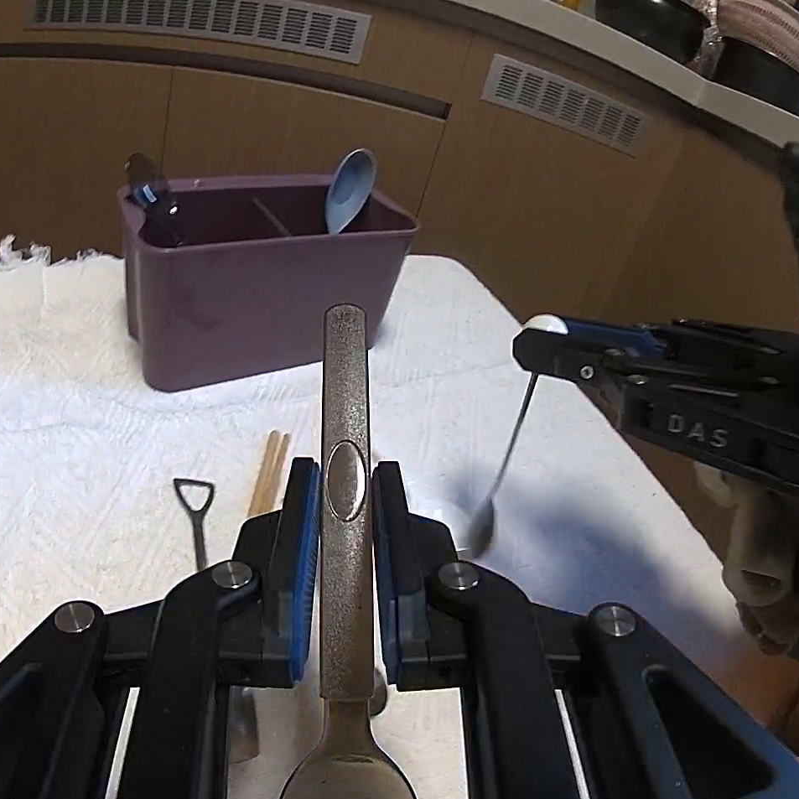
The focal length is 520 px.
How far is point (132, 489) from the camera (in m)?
0.254
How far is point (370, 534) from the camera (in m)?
0.106
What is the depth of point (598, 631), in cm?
6.2
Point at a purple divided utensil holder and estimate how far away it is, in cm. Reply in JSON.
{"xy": [232, 303], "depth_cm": 29.7}
